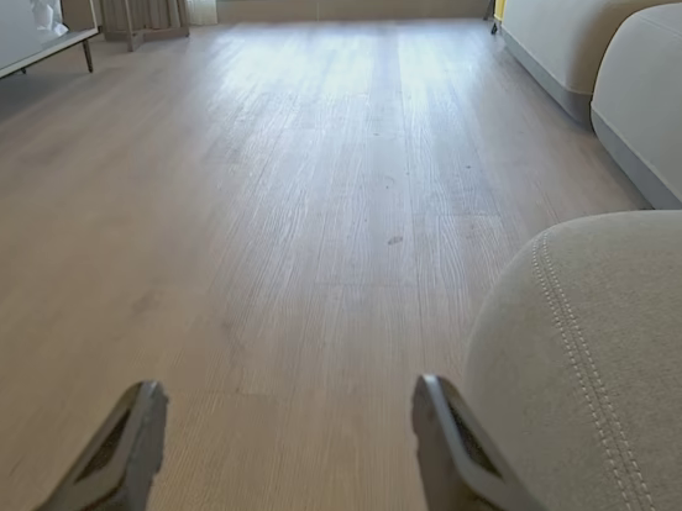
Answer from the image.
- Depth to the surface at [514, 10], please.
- about 229.7 cm
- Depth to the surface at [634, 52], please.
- about 132.0 cm
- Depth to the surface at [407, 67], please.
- about 231.2 cm
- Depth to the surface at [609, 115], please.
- about 140.6 cm
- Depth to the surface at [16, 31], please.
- about 181.3 cm
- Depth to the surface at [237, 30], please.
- about 302.3 cm
